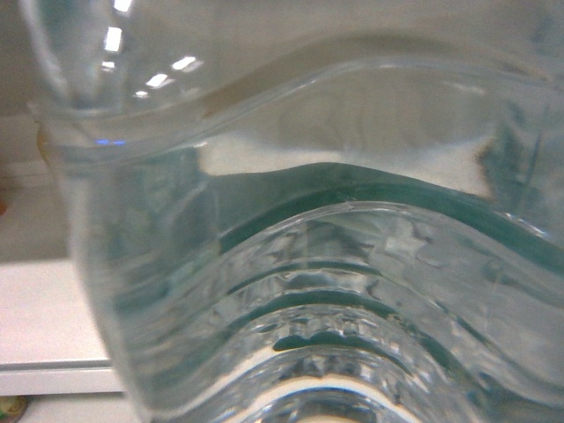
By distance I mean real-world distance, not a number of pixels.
Input: Let me check the distance from the spot at pixel (90, 373) to the spot at pixel (53, 363).
Output: 0.043 meters
Input: Range to the spot at pixel (53, 363)?
Output: 0.341 meters
Input: Estimate the distance between the camera and the spot at pixel (90, 373).
Output: 0.331 meters
